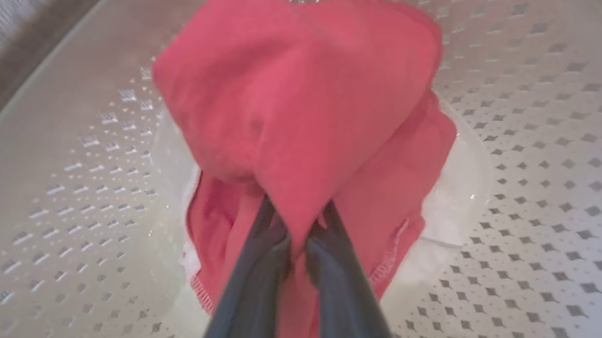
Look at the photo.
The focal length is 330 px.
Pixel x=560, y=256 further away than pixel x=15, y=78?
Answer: no
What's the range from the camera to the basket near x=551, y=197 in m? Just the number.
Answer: 0.176
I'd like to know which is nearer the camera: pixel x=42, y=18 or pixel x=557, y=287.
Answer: pixel x=557, y=287
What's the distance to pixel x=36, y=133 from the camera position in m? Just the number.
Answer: 0.253
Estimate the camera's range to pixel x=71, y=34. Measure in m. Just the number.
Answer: 0.254
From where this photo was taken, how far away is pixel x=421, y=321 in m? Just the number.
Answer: 0.226
